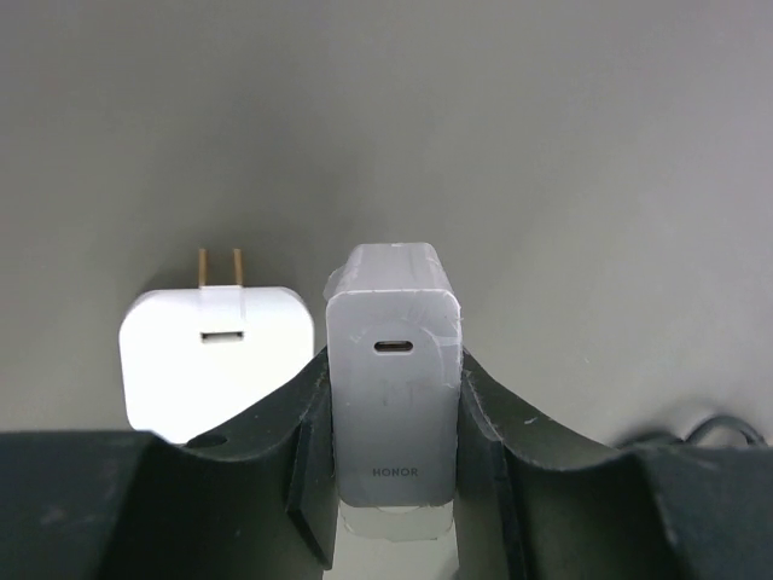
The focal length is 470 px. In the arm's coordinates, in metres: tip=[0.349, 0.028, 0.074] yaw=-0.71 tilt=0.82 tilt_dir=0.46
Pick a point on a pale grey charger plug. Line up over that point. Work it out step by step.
Pale grey charger plug: pixel (391, 387)
Spot straight below the gripper: (344, 319)
Offset right in the picture ≈ -0.017 m, ignoring height (the point only appears right of the landing spot because of the viewpoint)
Offset up in the picture ≈ 0.003 m
Picture right, in the arm's axes = (cos(yaw), sin(yaw)) = (cos(-0.71), sin(-0.71)) = (0.758, -0.652)
Picture up, in the arm's axes = (-sin(yaw), cos(yaw)) = (0.652, 0.758)
Move = offset right × picture right + offset up × picture up = -0.017 × (0.758, -0.652) + 0.003 × (0.652, 0.758) = (-0.011, 0.013) m
New position = tip + move = (0.349, 0.028) + (-0.011, 0.013) = (0.338, 0.041) m
Distance to move = √((-0.011)² + 0.013²) = 0.017 m
Lined up before moving (within 0.02 m)? 0.017 < 0.02, so yes
